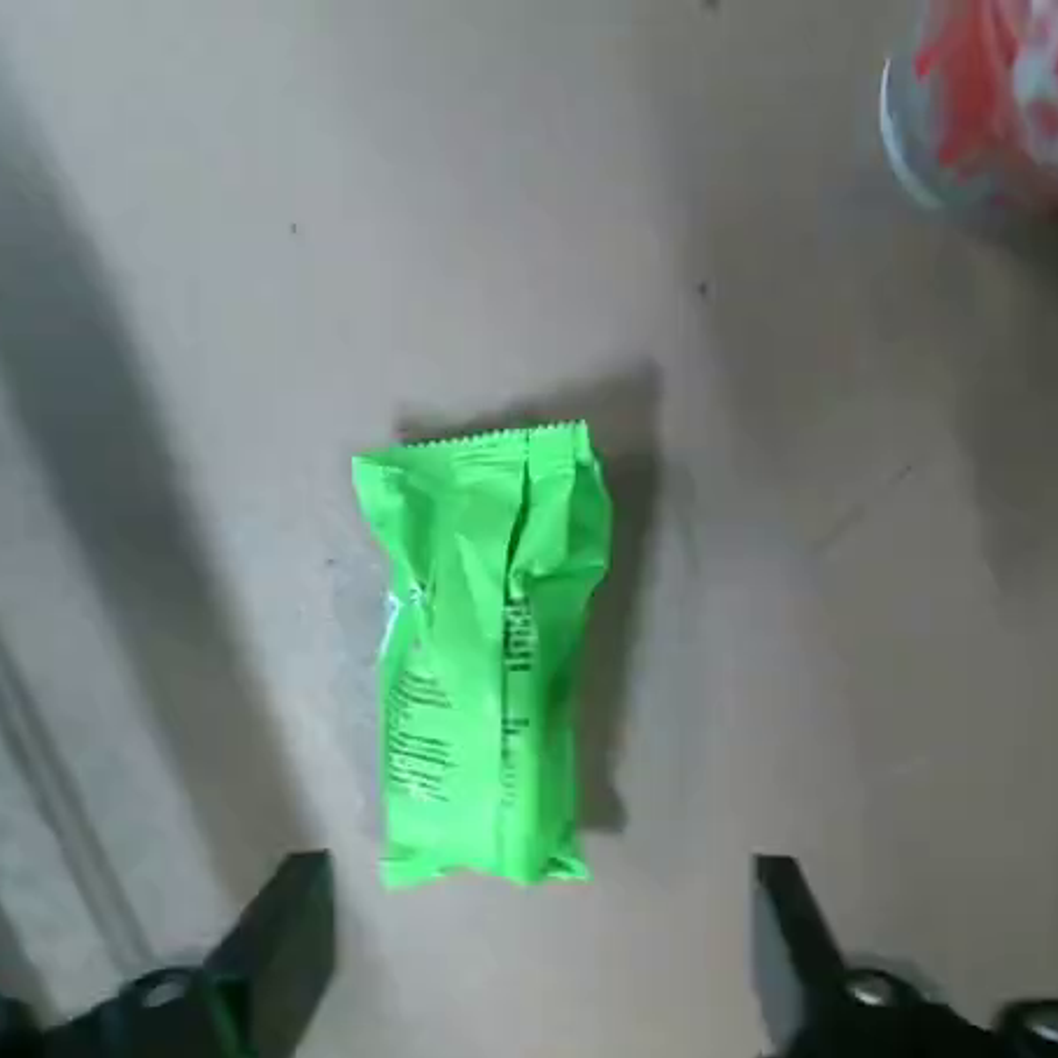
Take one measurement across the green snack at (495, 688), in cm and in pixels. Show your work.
Real span ≈ 10.5 cm
Edges: (478, 434), (509, 878)
Span in the image = √((509 − 478)² + (878 − 434)²) = 445 px
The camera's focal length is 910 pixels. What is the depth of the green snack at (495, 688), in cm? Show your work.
Distance from the camera = focal length × real span / span in the image = 910 × 10.5 / 445 = 21.5 cm
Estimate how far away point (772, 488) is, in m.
0.210
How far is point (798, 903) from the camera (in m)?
0.124
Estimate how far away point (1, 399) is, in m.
0.233
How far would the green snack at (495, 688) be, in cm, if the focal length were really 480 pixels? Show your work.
Distance from the camera = focal length × real span / span in the image = 480 × 10.5 / 445 = 11.3 cm
